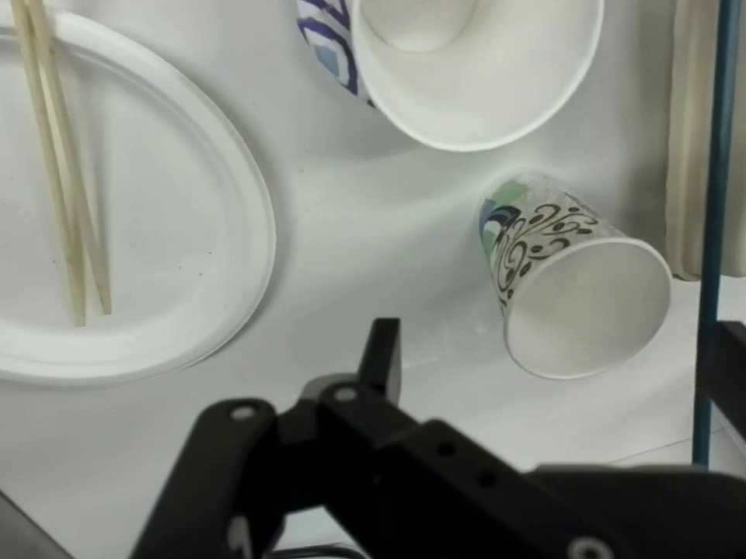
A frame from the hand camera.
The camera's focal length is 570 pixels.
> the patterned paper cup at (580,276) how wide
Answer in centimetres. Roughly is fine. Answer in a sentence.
The patterned paper cup at (580,276) is approximately 8 cm in width.
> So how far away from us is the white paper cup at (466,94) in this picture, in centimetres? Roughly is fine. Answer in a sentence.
In this image, the depth of the white paper cup at (466,94) is roughly 24 cm.
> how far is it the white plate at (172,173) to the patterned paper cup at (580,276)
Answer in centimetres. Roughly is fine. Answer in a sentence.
The straight-line distance between the white plate at (172,173) and the patterned paper cup at (580,276) is 22 cm.
